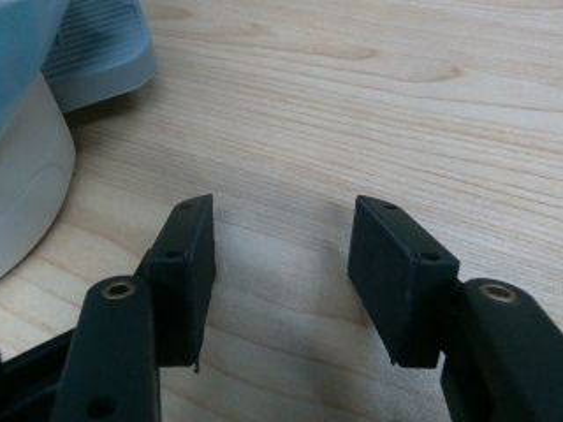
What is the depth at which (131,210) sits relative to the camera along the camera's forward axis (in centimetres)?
12.0

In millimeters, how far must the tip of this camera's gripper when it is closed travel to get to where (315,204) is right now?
20

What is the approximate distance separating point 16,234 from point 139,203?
0.036 m

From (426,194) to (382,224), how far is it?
0.182ft

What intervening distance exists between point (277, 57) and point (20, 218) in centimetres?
11.4

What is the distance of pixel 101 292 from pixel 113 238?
5.6cm

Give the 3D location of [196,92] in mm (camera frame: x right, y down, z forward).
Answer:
(-34, -47, 147)

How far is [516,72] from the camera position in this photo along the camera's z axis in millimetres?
161

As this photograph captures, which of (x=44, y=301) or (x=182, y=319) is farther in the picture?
(x=44, y=301)

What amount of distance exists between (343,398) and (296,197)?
2.35 inches

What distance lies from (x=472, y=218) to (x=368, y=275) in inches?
2.24

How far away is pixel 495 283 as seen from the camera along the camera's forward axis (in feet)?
0.233

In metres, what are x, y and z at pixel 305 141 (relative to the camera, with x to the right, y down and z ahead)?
(0.008, -0.025, 0.138)

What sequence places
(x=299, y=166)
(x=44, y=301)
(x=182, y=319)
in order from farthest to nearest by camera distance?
1. (x=299, y=166)
2. (x=44, y=301)
3. (x=182, y=319)

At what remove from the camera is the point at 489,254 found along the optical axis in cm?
12.0

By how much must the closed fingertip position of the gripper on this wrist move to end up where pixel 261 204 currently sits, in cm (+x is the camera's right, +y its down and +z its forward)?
(-0.5, -0.8, 1.1)

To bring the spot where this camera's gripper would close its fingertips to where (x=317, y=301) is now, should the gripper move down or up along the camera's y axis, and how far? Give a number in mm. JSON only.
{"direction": "down", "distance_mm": 19}

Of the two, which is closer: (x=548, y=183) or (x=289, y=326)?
(x=289, y=326)

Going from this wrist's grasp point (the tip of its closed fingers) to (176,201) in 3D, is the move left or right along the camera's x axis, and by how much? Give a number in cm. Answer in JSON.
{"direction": "left", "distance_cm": 3.2}

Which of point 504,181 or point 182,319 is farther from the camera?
point 504,181

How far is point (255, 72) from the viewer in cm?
15.4

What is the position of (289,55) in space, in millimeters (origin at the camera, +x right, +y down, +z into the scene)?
(3, -65, 160)

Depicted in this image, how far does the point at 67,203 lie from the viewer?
11.9 centimetres

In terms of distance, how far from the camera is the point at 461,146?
140mm

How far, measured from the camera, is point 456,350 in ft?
0.233

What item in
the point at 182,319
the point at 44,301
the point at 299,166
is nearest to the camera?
the point at 182,319

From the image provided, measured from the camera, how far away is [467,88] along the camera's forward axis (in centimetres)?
15.5
